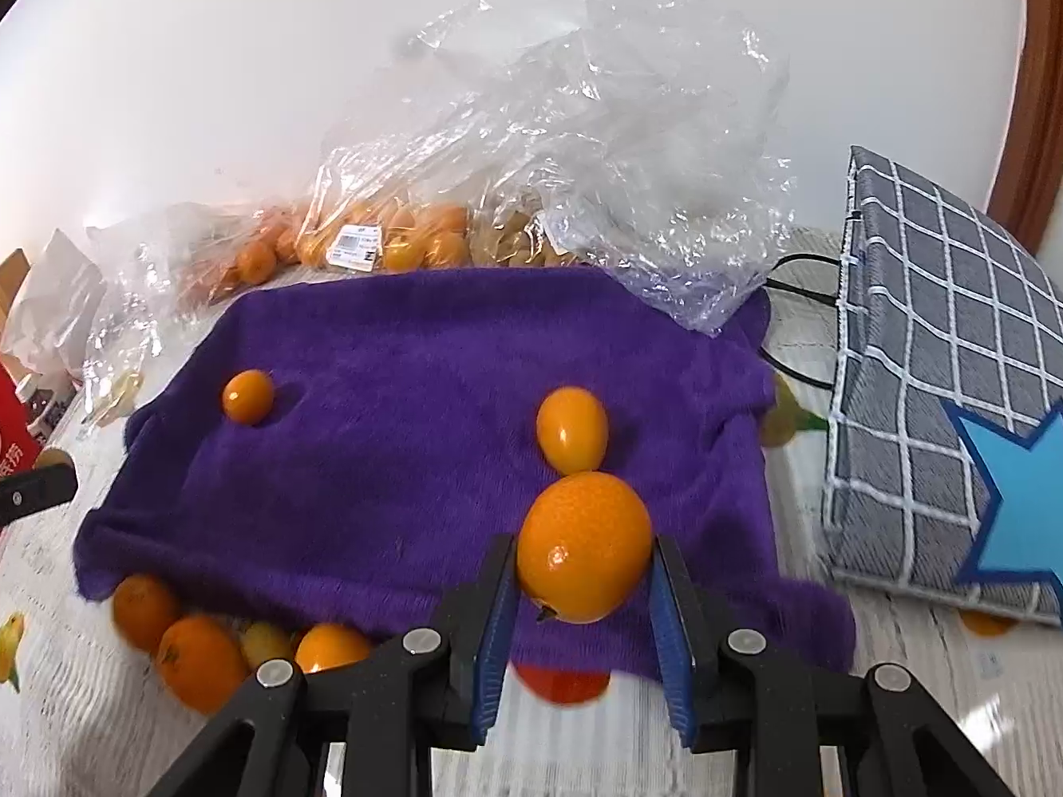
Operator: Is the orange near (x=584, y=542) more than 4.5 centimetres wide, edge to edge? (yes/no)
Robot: no
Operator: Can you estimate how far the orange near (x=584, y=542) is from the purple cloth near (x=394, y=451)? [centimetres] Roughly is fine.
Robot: around 16 centimetres
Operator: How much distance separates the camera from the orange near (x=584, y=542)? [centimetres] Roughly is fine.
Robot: around 10 centimetres
